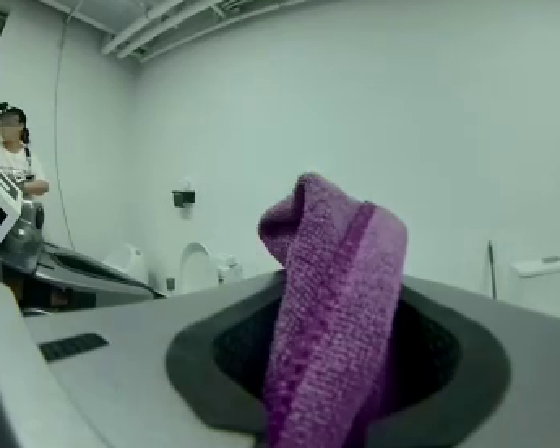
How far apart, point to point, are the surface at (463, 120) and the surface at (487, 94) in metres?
0.22 meters
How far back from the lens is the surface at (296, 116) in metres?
1.55 meters
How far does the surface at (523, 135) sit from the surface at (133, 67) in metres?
3.85 meters
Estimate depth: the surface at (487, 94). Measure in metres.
0.92 meters
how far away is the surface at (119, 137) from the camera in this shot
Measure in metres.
2.55 meters
